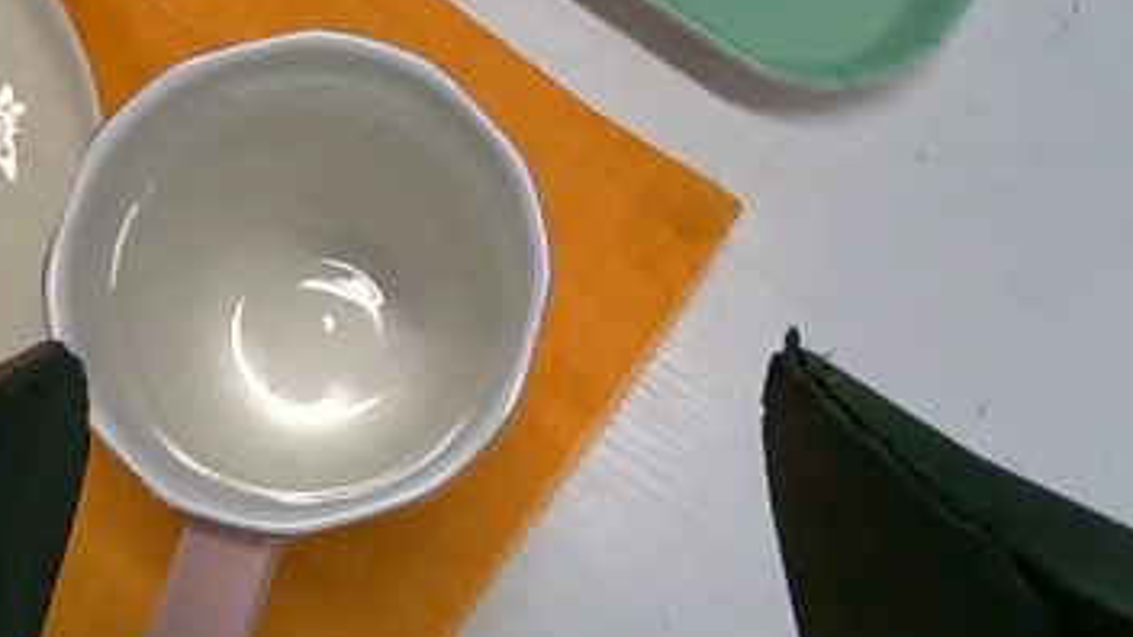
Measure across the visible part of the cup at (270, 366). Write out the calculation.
Physical size: about 7.4 cm
Opposite edges: (78, 176), (410, 504)
Apparent size = sqrt((410 - 78)^2 + (504 - 176)^2) = 467 px
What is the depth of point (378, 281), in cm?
29.3
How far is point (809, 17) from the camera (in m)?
0.337
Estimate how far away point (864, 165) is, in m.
0.333
